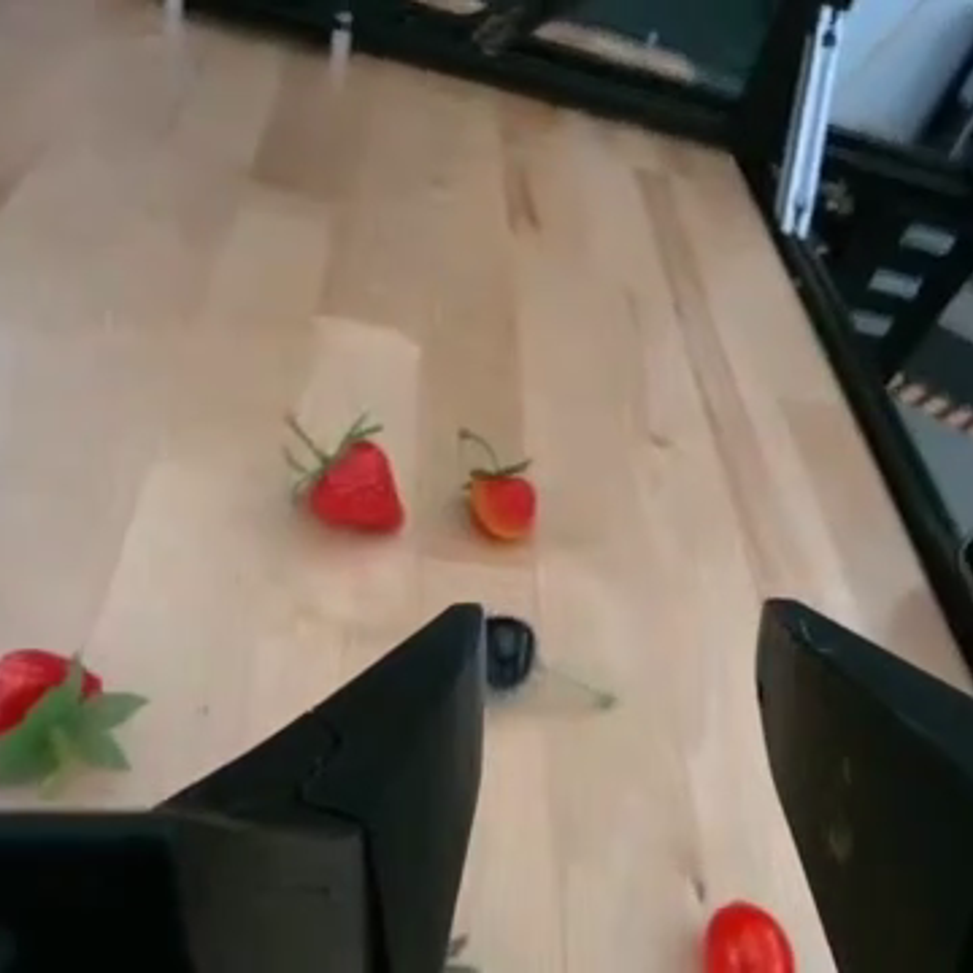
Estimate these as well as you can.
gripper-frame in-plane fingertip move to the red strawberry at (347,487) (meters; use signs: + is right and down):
(-0.070, 0.045)
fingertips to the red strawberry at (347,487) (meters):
0.204
